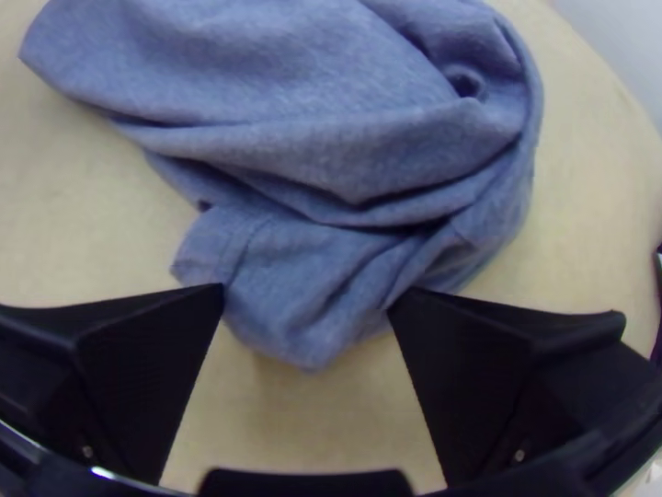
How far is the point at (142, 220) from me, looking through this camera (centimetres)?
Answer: 12.9cm.
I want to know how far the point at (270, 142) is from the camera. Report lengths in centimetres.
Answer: 8.9cm.
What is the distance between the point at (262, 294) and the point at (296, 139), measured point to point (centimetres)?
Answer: 5.2cm.
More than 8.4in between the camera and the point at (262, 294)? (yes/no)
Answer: No.
